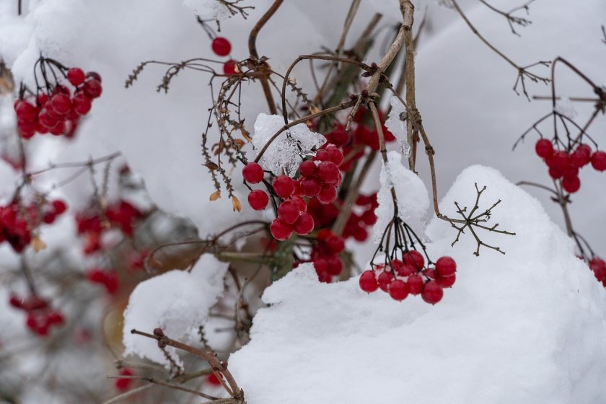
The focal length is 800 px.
real length of the snow pile at x=172, y=306 (cm) = 6.8
length of the berry cluster at x=411, y=278 (cm) = 4.0
3D dist the snow pile at x=172, y=306 to the berry cluster at x=411, y=278 (cm) = 14.8
the snow pile at x=172, y=306 range from camera (cm) = 41.9
